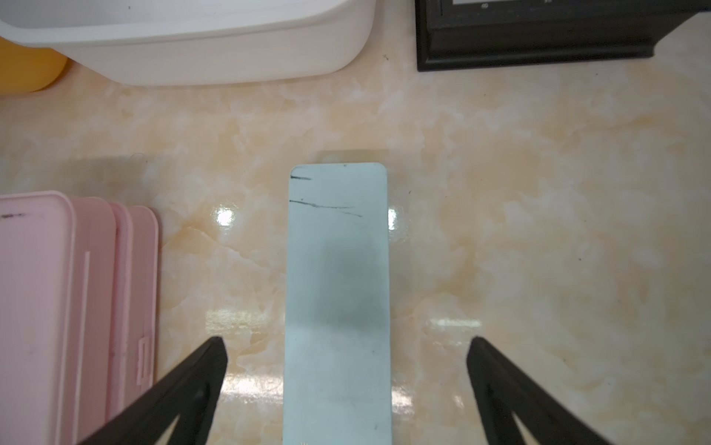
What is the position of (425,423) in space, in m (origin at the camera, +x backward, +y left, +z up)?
(-0.163, -0.051, -0.128)

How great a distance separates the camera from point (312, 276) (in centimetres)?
15.7

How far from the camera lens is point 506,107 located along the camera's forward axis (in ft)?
0.592

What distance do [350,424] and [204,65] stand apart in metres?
0.230

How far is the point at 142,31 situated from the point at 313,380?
206 mm

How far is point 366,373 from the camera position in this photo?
148mm

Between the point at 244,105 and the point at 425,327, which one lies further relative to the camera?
the point at 244,105

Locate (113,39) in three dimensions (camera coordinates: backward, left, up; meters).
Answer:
(-0.133, 0.126, 0.088)

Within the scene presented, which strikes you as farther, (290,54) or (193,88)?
(193,88)

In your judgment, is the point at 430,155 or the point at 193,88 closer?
the point at 430,155

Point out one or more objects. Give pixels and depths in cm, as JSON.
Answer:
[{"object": "white bin", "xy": [192, 57], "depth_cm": 15.7}, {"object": "light blue pencil case", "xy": [339, 270], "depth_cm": 15.6}]

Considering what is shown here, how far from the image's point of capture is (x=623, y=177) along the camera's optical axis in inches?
6.59

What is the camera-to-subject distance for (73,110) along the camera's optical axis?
0.217 metres

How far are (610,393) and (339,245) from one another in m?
0.189

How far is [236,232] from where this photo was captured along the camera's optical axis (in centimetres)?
18.9

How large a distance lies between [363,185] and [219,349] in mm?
110

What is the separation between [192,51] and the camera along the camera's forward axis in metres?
0.149

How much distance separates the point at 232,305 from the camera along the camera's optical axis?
0.183 metres
